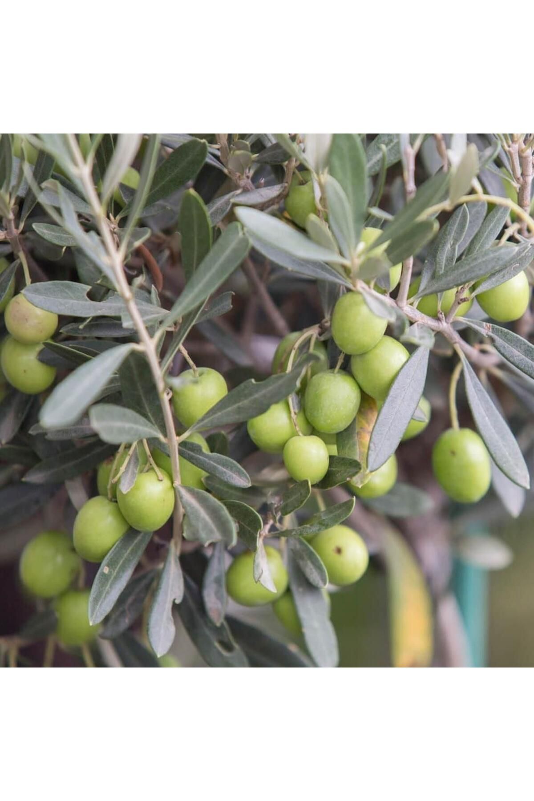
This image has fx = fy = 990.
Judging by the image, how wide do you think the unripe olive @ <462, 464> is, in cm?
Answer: Somewhere near 1.9 centimeters.
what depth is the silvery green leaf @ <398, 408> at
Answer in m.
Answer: Roughly 0.271 meters.
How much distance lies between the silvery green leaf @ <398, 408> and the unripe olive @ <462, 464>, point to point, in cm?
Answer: Estimated: 6.5 centimeters.
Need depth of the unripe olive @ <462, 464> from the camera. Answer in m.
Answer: It's roughly 0.327 meters from the lens.
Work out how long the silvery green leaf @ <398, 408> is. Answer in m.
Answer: I'd say 0.037 meters.
